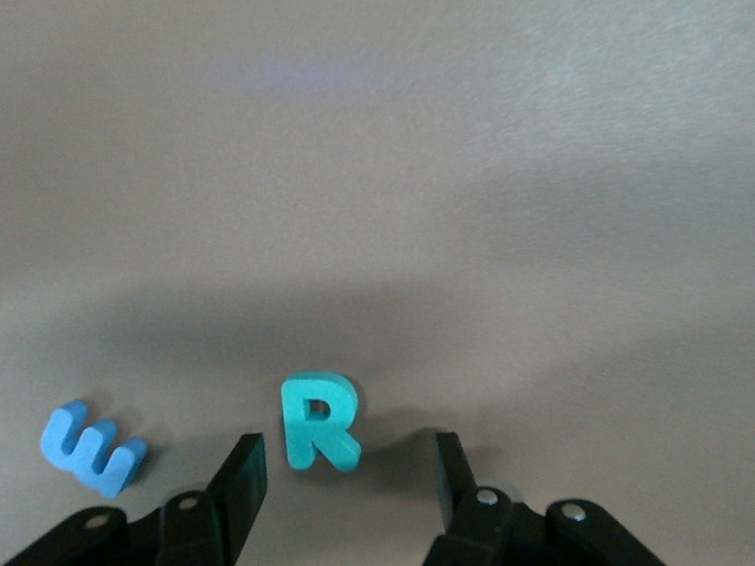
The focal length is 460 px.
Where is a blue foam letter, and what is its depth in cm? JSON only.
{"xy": [313, 430], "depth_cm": 15.8}
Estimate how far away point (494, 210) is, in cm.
14.7
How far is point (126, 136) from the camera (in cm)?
15.9
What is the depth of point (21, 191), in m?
0.167
